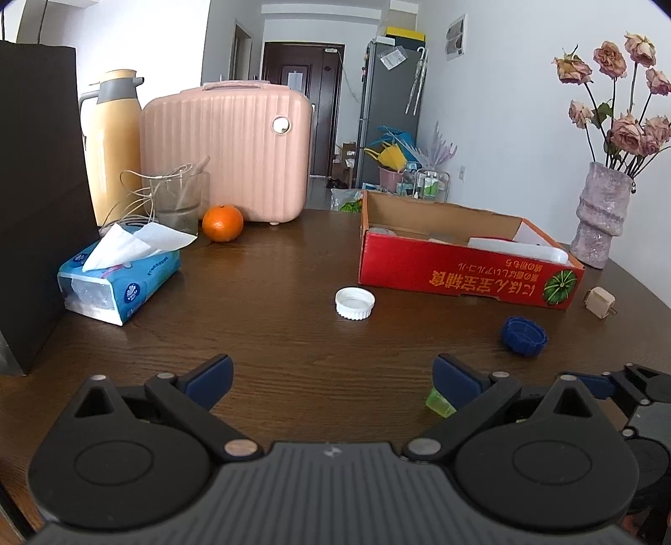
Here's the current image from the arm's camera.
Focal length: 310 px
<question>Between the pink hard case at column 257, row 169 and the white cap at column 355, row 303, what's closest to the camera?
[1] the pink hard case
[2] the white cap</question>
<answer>2</answer>
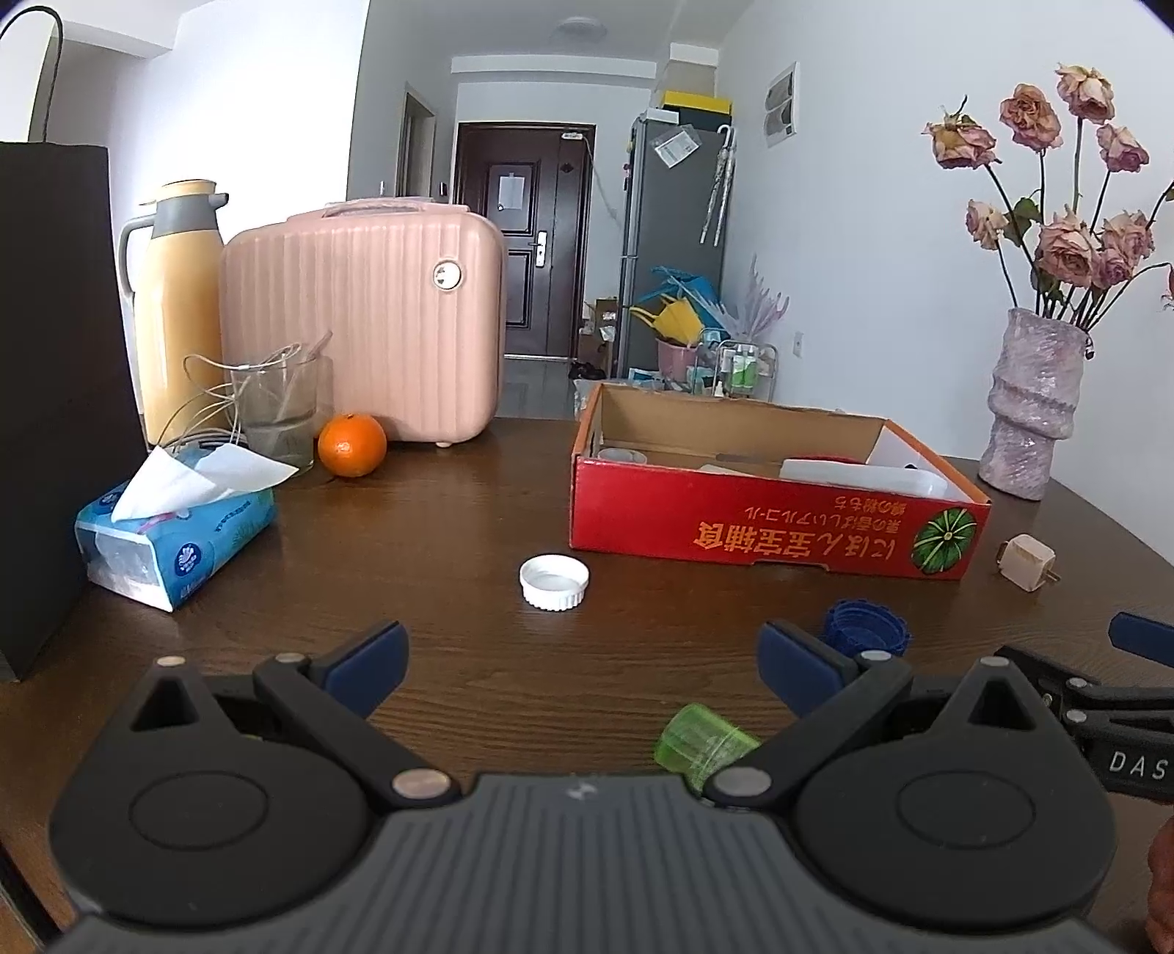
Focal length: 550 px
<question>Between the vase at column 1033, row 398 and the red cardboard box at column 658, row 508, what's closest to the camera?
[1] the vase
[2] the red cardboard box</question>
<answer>2</answer>
